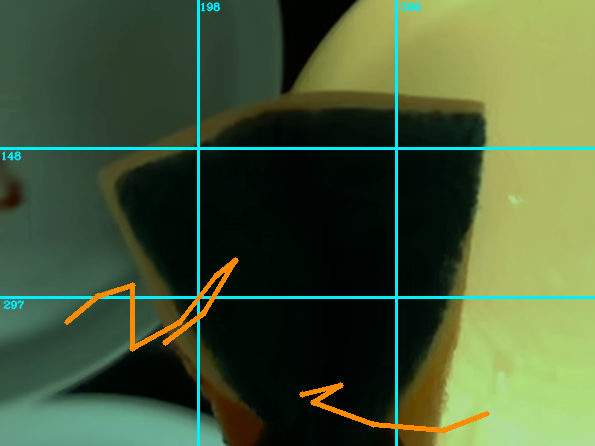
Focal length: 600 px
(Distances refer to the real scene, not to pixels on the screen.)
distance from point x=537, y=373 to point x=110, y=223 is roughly 4.9 inches
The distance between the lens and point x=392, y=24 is 6.1 inches.
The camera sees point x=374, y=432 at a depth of 3.1 inches.
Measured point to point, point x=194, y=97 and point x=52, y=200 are 1.8 inches apart.
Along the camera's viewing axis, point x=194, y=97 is 6.5 inches out.
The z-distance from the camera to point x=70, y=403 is 6.0 inches.
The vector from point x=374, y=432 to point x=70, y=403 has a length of 4.0 inches.
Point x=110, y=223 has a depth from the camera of 6.4 inches.
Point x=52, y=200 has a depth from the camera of 6.4 inches.
